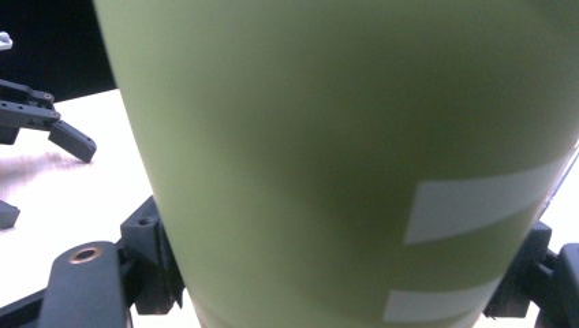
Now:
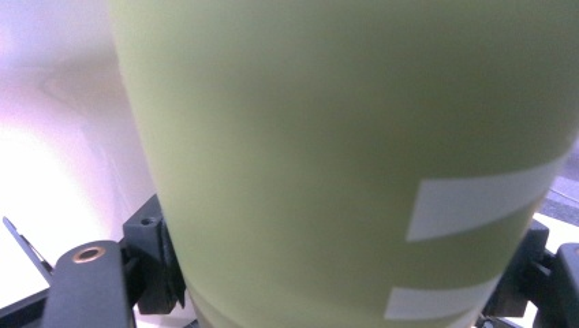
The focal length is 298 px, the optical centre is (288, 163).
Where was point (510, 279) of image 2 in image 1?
on the gripper
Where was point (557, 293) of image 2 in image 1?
on the gripper
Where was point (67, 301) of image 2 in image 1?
on the gripper
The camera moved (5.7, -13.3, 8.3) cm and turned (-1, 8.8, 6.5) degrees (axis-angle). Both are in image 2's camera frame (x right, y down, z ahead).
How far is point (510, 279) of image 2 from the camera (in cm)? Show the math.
Same point in image 1: it moves with the camera, so can't triangulate
Depth ≈ 7.0 cm
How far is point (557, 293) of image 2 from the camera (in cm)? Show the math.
Same point in image 1: it moves with the camera, so can't triangulate
Depth ≈ 6.3 cm
